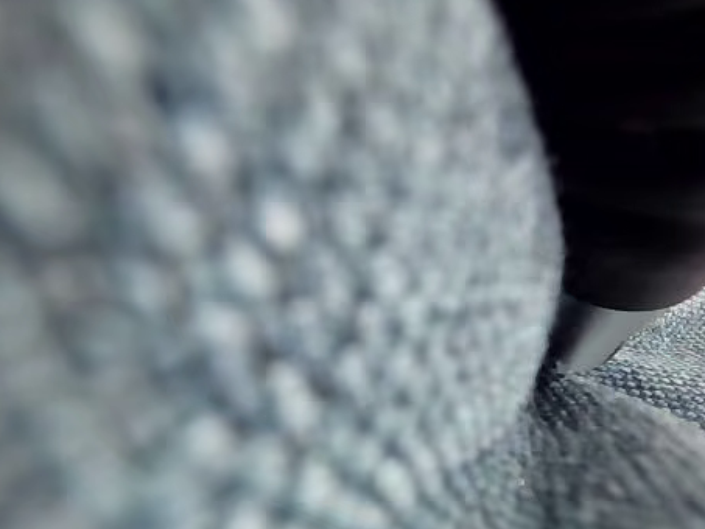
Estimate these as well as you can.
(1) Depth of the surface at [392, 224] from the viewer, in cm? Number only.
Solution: 6.3
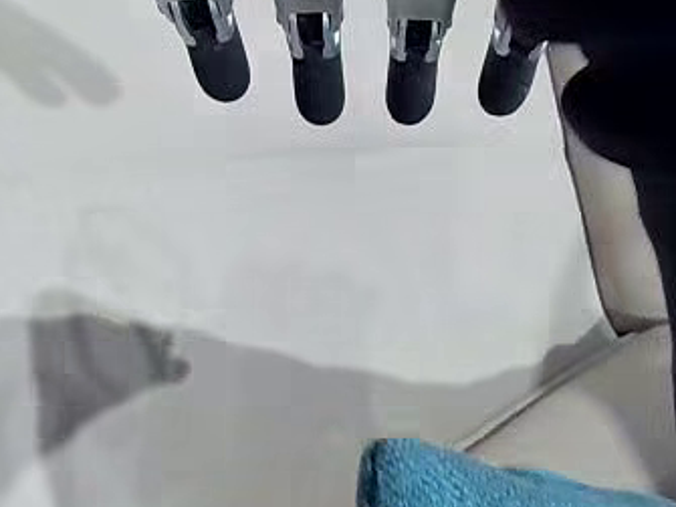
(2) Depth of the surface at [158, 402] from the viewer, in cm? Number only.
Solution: 28.4
